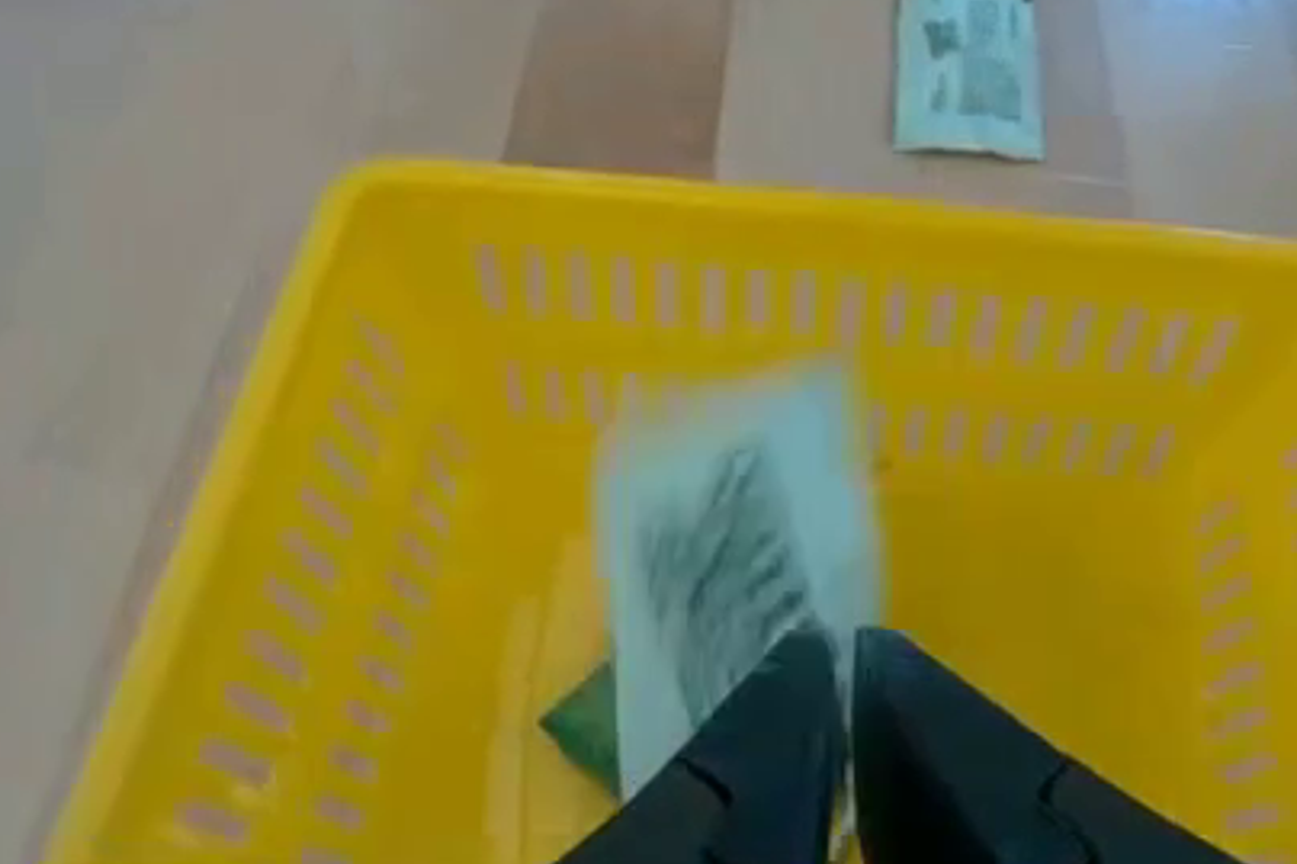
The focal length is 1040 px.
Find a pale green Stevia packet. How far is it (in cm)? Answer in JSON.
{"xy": [964, 20], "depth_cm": 25.8}
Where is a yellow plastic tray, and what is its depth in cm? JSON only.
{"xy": [1183, 563], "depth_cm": 17.6}
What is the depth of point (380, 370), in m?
0.159
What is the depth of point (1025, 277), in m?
0.154
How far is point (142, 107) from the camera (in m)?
0.246
